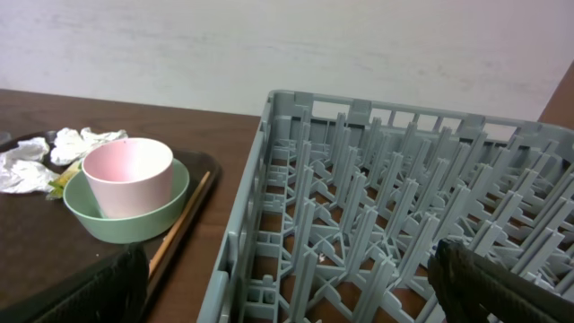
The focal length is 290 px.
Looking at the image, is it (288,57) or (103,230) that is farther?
(288,57)

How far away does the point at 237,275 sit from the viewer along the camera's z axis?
19.5 centimetres

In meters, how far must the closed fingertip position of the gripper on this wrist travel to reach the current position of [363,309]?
0.167

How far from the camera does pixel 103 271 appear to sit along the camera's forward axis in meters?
0.075

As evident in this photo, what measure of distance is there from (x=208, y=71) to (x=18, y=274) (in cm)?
43.0

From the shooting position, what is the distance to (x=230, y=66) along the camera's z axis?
0.567 m

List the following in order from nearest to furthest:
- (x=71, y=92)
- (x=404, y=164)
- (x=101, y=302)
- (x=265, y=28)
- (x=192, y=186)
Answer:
(x=101, y=302) < (x=192, y=186) < (x=404, y=164) < (x=265, y=28) < (x=71, y=92)

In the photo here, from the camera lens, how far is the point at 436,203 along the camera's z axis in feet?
1.286

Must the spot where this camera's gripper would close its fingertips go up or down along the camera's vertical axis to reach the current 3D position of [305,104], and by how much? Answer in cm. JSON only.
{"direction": "up", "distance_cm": 12.4}

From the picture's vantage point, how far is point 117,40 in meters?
0.548

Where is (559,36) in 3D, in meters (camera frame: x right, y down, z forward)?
(0.497, -0.224, 0.523)

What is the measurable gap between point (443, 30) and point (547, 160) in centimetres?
27.4

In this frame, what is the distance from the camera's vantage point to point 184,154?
0.443 m

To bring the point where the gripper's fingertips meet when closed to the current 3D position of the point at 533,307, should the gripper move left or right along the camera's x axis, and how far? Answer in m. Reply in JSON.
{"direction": "right", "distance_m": 0.050}

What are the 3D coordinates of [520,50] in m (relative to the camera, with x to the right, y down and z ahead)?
(0.440, -0.204, 0.536)

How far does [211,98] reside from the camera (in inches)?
23.60

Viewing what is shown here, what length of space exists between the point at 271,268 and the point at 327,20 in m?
0.440

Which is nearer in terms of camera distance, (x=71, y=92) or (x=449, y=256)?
(x=449, y=256)

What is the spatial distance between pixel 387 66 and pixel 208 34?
0.345m

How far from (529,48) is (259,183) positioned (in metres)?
0.580

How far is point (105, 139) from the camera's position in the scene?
404 millimetres

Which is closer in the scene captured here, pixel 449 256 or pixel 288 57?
pixel 449 256

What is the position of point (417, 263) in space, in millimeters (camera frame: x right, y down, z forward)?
(122, 94, 264)

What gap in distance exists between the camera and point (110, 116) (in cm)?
54.2

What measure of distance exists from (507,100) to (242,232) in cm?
63.5

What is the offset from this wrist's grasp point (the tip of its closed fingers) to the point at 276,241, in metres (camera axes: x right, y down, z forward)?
(-0.008, 0.050, 0.208)

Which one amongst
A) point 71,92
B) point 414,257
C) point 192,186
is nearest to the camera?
point 414,257
